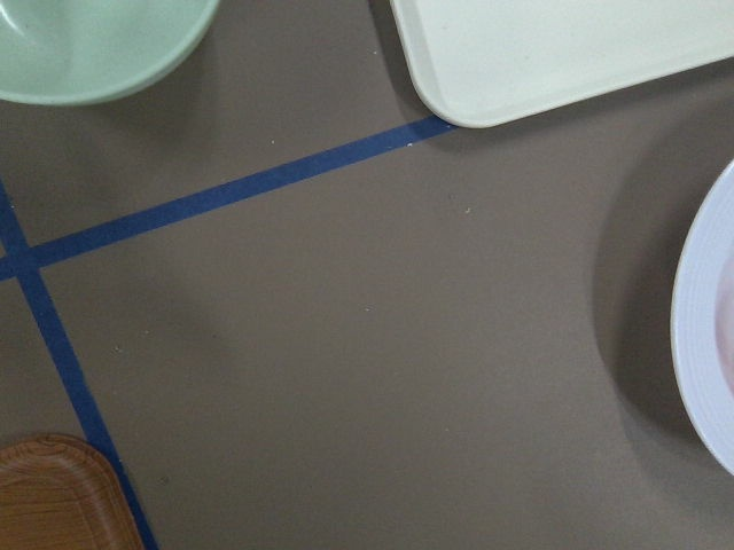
**Give me the depth of the spot at pixel (727,202).
A) 0.260 meters
B) 0.412 meters**
A

**From where this photo was taken, how far away is the spot at pixel (303,253)?
A) 0.534 meters
B) 0.263 meters**
B

**Range to the spot at pixel (606,163)?
A) 0.133 meters
B) 0.285 meters**
B

**Find the depth of the spot at pixel (530,389).
A) 0.133 meters
B) 0.289 meters**
B

**camera to the spot at pixel (478,314) distance pls
A) 0.029 meters
B) 0.132 meters
C) 0.062 meters
D) 0.281 meters**
D

